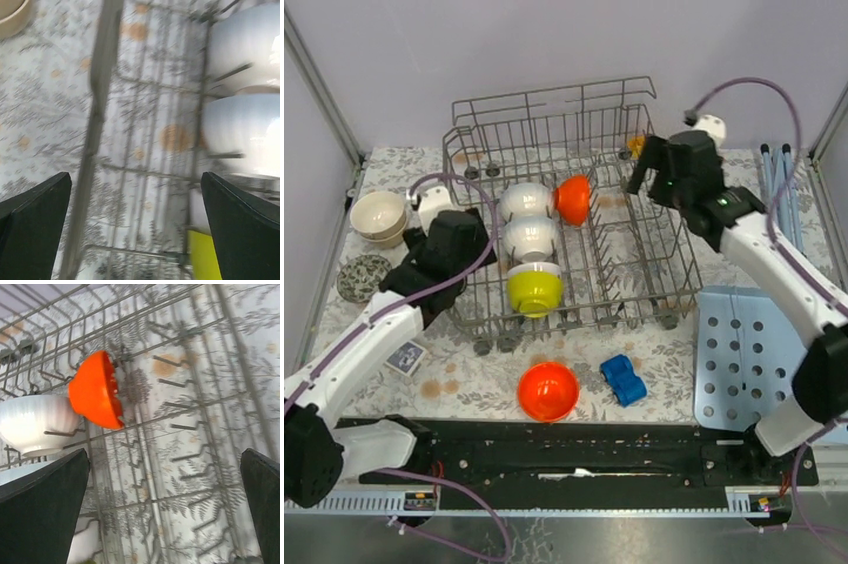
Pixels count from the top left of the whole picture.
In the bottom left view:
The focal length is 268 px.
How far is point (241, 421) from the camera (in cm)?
37.6
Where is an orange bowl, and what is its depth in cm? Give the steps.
Pixel: (97, 389)
Opposite edges: (87, 358), (100, 426)
Span in the image = √((100 − 87)² + (426 − 358)²) = 69 px
True span ≈ 9.1 cm
Depth = focal length × true span ÷ span in the image = 268 × 9.1 ÷ 69 = 35.3 cm
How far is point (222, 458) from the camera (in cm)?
37.7
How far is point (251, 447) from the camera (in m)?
0.364
